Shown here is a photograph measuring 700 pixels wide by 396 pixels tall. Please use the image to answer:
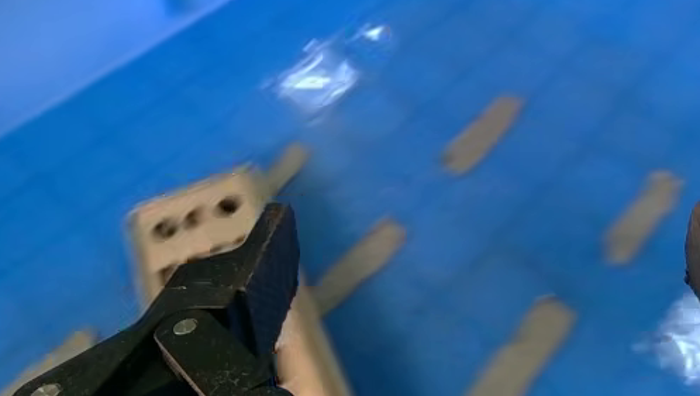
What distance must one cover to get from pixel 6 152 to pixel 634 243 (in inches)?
9.28

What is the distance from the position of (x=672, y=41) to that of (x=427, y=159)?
4.79 inches

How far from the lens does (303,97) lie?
9.96 inches

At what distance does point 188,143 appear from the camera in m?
0.247

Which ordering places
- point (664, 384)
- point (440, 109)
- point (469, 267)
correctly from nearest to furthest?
point (664, 384) → point (469, 267) → point (440, 109)

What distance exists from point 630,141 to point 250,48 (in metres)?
0.164

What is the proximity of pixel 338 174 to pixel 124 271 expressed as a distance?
78 millimetres

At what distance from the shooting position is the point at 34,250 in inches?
8.98

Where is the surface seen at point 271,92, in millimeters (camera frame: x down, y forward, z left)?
(-43, 257, 31)

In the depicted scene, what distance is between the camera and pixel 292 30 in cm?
27.7

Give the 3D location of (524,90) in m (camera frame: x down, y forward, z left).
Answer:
(-0.043, 0.239, -0.071)

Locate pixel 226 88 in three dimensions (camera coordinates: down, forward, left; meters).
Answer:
(-0.045, 0.262, 0.050)

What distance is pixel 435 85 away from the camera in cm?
24.8

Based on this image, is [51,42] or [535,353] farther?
[51,42]

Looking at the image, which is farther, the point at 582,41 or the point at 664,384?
the point at 582,41

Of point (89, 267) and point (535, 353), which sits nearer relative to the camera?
point (535, 353)

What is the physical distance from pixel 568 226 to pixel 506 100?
0.062 meters

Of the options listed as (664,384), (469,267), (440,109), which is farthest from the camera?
(440,109)

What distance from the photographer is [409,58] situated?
25.8 cm

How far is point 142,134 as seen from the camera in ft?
0.829

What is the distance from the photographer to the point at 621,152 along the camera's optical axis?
0.708 feet

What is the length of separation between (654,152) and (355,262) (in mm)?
117

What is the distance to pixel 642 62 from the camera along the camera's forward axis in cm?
23.9
